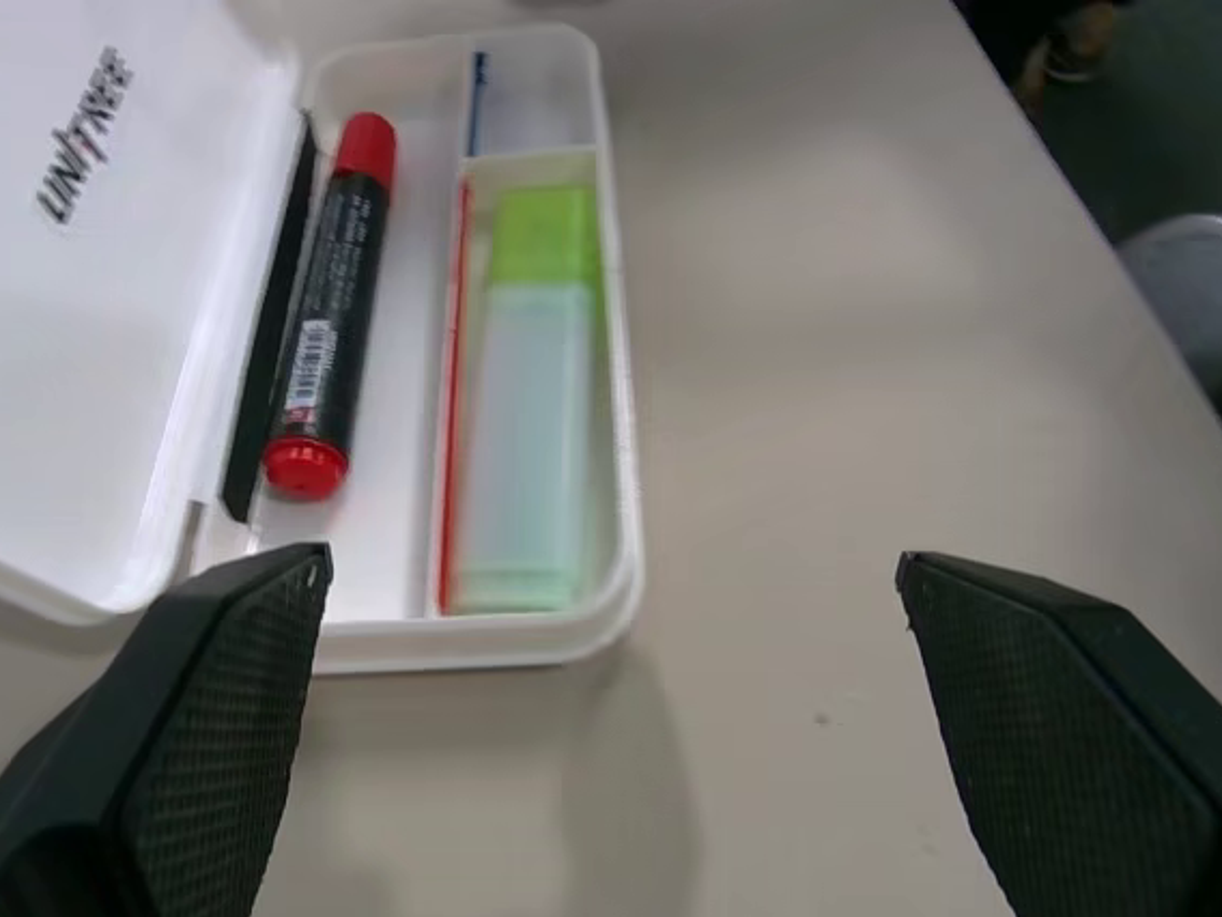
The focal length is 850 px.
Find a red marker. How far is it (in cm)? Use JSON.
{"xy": [317, 304], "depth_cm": 20.1}
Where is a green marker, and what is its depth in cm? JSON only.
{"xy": [530, 401], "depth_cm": 18.7}
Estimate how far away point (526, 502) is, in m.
0.173
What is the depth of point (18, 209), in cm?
15.5
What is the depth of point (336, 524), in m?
0.183
